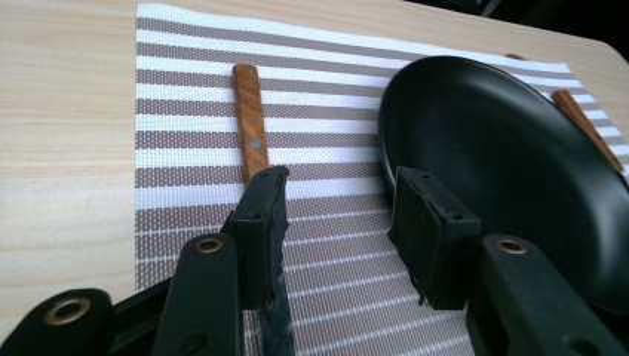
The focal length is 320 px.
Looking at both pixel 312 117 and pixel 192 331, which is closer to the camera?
pixel 192 331

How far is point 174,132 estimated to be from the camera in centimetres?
17.6

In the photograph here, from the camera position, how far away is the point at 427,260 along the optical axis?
8.2 centimetres

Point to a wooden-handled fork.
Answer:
[586,125]

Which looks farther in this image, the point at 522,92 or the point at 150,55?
the point at 522,92

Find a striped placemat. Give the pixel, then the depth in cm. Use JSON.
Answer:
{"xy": [184, 97], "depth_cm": 18.9}

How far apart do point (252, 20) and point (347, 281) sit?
0.20 m

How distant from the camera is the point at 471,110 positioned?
25.3 centimetres

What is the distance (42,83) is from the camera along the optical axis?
6.54 inches

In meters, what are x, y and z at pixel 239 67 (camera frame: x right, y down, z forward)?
(-0.047, -0.070, 0.203)

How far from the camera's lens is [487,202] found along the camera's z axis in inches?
8.58

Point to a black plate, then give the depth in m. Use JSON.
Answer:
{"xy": [506, 165], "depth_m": 0.240}

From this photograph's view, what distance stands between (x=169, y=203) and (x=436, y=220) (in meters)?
0.13

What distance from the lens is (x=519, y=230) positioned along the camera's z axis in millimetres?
215

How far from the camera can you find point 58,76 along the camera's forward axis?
0.561ft

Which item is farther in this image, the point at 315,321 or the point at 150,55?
the point at 150,55

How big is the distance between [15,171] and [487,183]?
0.27 meters

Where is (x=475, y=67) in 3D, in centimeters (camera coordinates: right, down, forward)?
(12.9, -8.9, 25.8)

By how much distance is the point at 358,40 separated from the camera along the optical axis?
272mm

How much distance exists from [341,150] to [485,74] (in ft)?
0.49

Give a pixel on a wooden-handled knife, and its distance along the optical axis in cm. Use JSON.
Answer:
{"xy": [249, 122], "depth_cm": 18.4}
